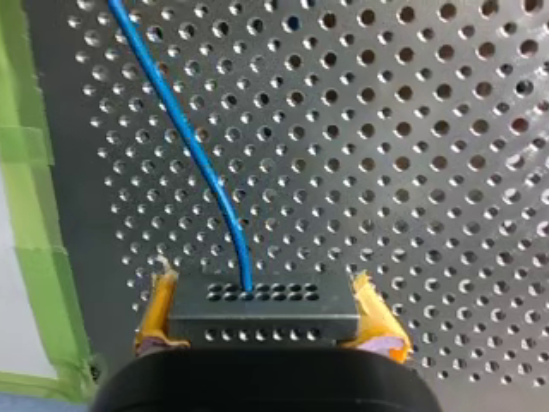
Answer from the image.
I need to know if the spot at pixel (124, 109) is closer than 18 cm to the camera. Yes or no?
no
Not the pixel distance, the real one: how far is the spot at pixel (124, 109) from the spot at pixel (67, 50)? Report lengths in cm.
about 4.8 cm
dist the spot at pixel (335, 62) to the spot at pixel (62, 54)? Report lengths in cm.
about 16.7 cm
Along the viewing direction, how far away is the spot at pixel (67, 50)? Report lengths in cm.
about 31.6 cm
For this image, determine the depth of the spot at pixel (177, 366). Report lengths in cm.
about 8.0 cm
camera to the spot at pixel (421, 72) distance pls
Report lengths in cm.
about 28.7 cm
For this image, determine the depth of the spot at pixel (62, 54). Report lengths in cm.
about 31.7 cm
